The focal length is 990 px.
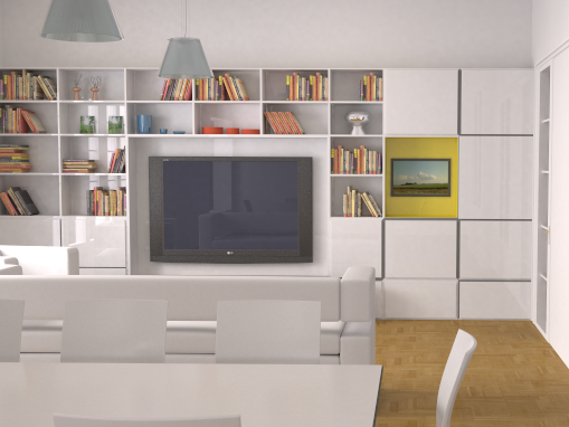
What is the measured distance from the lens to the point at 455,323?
9492mm

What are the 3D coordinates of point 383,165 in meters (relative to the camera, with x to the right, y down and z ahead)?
(0.98, -0.47, 9.74)

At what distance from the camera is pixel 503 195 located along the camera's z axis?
377 inches

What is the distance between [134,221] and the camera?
10.3 metres

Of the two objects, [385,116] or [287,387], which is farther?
[385,116]

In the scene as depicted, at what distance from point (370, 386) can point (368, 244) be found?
20.1ft

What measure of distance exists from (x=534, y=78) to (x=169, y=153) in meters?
3.74

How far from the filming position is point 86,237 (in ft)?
33.3

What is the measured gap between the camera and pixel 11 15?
10.5 metres

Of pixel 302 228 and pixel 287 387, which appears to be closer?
pixel 287 387

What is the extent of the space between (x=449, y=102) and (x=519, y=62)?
0.92 meters

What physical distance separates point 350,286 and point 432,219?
12.7 feet

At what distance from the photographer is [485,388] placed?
6732mm

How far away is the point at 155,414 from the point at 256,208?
6818 mm

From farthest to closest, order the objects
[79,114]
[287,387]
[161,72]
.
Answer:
1. [79,114]
2. [161,72]
3. [287,387]

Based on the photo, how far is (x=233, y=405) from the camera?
345cm

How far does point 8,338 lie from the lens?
15.3 feet

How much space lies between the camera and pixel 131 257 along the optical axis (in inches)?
400

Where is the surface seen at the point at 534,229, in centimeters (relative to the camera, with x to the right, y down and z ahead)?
(241, 15, 935)

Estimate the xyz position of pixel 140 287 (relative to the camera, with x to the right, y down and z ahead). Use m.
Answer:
(-0.87, 0.45, 6.16)

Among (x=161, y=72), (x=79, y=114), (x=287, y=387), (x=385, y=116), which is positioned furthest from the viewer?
(x=79, y=114)

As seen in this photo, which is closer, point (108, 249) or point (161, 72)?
point (161, 72)

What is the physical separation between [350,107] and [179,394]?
22.0 feet
